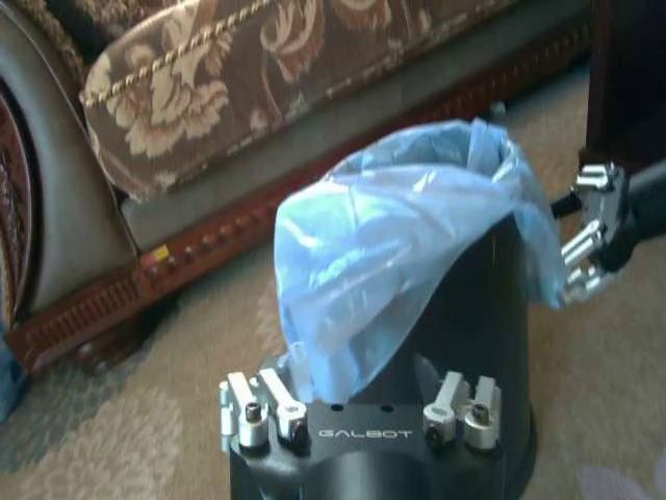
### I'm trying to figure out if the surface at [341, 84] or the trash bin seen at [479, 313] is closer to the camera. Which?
The trash bin seen at [479, 313] is closest.

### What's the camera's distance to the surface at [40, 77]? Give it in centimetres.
Maybe 59.2 centimetres.

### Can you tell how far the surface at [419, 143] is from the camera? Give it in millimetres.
Looks like 392 millimetres.

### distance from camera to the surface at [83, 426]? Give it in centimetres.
That's 66.1 centimetres.

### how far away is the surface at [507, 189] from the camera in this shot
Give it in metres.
I'd estimate 0.261 metres.

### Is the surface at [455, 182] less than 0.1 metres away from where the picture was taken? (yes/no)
no

